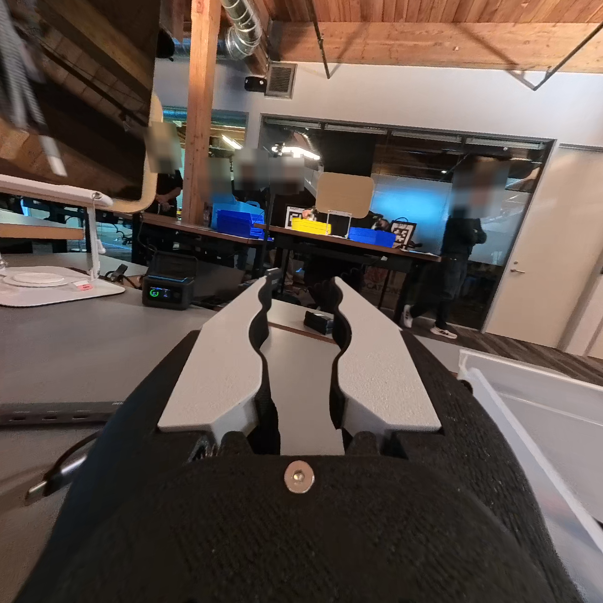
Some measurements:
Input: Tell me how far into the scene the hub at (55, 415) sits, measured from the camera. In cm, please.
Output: approximately 18.4 cm
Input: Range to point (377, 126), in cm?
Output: approximately 335.9 cm
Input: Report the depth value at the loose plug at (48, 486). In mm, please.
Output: approximately 138 mm
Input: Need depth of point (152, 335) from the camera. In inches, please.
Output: approximately 13.6 in
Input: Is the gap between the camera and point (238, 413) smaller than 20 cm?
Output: yep
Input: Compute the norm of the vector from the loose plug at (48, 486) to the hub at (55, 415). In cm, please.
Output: approximately 6.3 cm
